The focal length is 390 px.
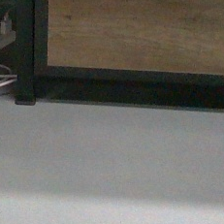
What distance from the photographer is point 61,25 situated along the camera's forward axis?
88.0cm

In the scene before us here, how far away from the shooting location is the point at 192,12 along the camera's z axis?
34.74 inches

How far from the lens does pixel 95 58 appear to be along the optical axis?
0.936 metres

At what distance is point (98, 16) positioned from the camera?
872 mm

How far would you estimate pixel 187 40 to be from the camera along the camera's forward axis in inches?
36.40

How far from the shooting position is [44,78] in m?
0.979

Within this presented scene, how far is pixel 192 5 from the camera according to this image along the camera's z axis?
2.863 ft
